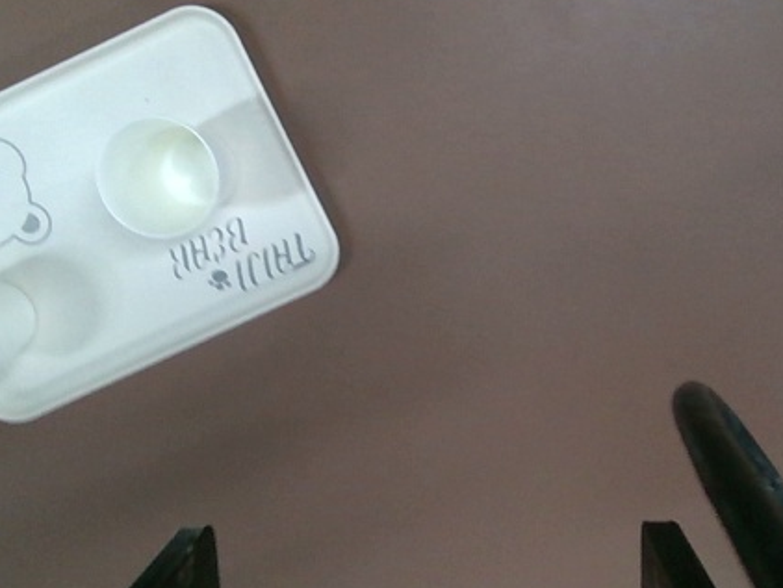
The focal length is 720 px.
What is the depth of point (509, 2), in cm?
51.7
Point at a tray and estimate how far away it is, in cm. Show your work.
Pixel: (195, 314)
Endpoints: (30, 79), (161, 359)
Size in pixels = √((161 − 30)² + (359 − 79)²) = 309 px
Physical size ≈ 22.4 cm
Distance from the camera = focal length × physical size ÷ size in pixels = 720 × 22.4 ÷ 309 = 52.2 cm
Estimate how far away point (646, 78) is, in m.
0.53
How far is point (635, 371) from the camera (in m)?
0.57
